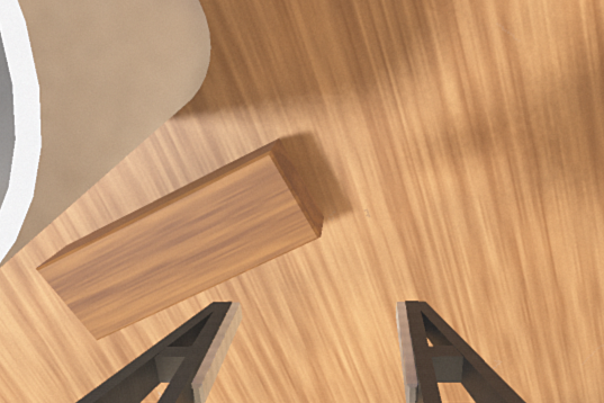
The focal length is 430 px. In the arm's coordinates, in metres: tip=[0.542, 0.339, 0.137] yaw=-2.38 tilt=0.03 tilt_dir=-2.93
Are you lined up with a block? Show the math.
Block: at (186, 241)
Spot straight below the gripper: (333, 184)
Offset right in the picture ≈ -0.051 m
Offset up in the picture ≈ -0.013 m
Picture right, in the arm's axes = (cos(yaw), sin(yaw)) = (cos(-2.38), sin(-2.38)) = (-0.724, -0.690)
Picture up, in the arm's axes = (-sin(yaw), cos(yaw)) = (0.690, -0.724)
Move = offset right × picture right + offset up × picture up = -0.051 × (-0.724, -0.690) + (-0.013) × (0.690, -0.724) = (0.028, 0.045) m
New position = tip + move = (0.542, 0.339) + (0.028, 0.045) = (0.570, 0.384) m
Length of the move = √(0.028² + 0.045²) = 0.053 m
Lined up (within 0.02 m)? 0.053 ≥ 0.02, so no
